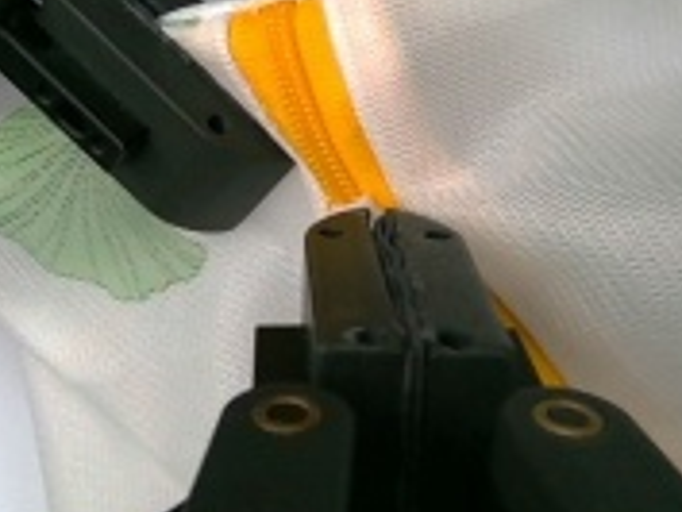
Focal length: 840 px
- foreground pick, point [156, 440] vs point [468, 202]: point [468, 202]
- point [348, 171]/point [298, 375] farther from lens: point [348, 171]
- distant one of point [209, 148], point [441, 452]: point [209, 148]
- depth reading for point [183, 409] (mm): 163
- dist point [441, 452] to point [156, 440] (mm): 100
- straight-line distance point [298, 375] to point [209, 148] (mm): 48
